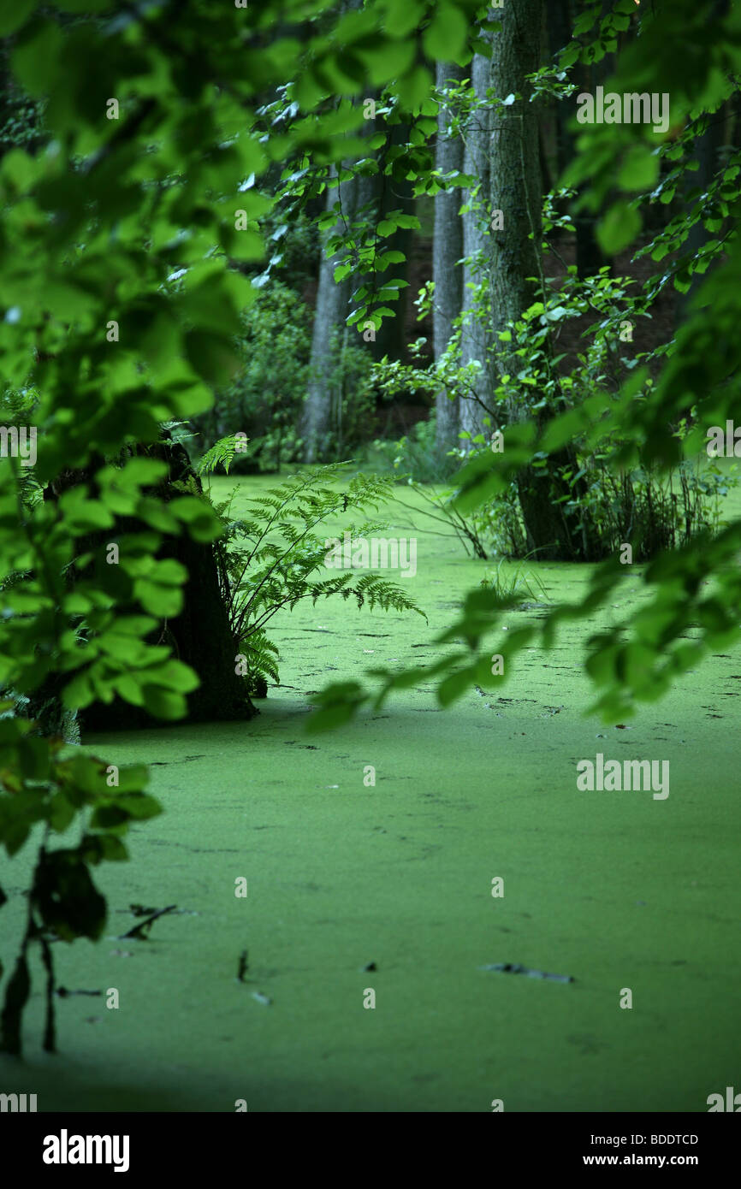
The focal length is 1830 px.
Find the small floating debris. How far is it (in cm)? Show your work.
Pixel: (527, 972)
Endpoints: (479, 967), (575, 980)
Apparent size = √((575 - 479)² + (980 - 967)²) = 97 px
True size ≈ 25.4 cm
Distance from the camera = focal length · true size / apparent size = 1830 · 25.4 / 97 = 479.2 cm
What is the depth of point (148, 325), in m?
3.826
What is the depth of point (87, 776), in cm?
425.7
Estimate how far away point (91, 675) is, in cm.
430.3
